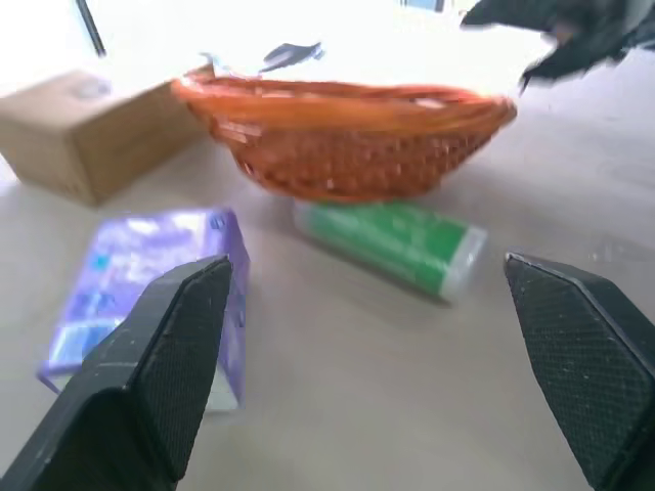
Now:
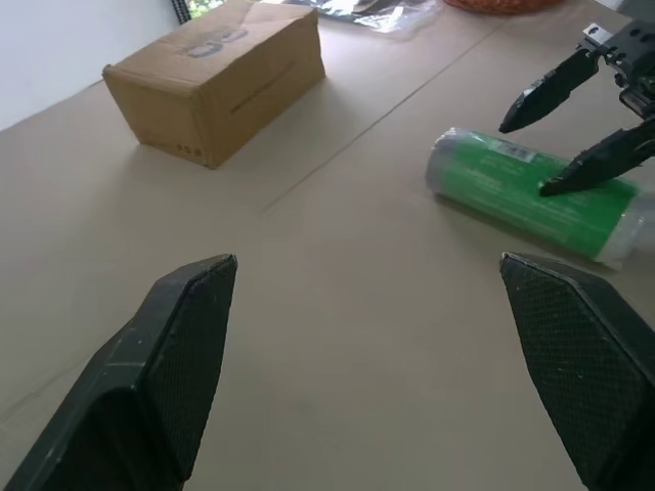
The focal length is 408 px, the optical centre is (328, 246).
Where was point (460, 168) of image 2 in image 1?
[322, 211]
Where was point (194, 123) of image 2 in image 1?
[71, 161]
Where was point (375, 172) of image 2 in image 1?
[254, 215]
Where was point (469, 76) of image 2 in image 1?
hidden
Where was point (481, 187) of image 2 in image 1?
[341, 229]
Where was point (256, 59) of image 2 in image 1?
[144, 104]
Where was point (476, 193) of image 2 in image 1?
[337, 235]
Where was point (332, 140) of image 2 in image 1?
[218, 184]
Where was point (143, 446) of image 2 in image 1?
on the gripper
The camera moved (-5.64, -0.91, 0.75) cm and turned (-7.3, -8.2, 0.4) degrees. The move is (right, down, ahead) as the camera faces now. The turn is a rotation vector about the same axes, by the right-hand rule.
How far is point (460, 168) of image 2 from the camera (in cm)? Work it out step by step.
In image 1: (322, 211)
Lens distortion: small
Without the rotation = (322, 211) rotated by (7.3, 8.2, -0.4) degrees = (381, 157)
Disparity in x = 381 - 460 = -79 px
Pixels from centre = 381 - 328 = 53 px
Depth = (focal length × move right - pixels from centre × move ahead) / disparity = (408 × (-5.64) - 53 × 0.75) / (-79) = (-2301.12 - 39.75) / (-79) = -2340.87 / (-79) = 29.6 cm
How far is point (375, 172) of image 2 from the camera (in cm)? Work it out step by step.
In image 1: (254, 215)
Lens distortion: small
Without the rotation = (254, 215) rotated by (7.3, 8.2, -0.4) degrees = (312, 163)
Disparity in x = 312 - 375 = -63 px
Pixels from centre = 312 - 328 = -16 px
Depth = (focal length × move right - pixels from centre × move ahead) / disparity = (408 × (-5.64) - (-16) × 0.75) / (-63) = (-2301.12 - (-12)) / (-63) = -2289.12 / (-63) = 36.3 cm
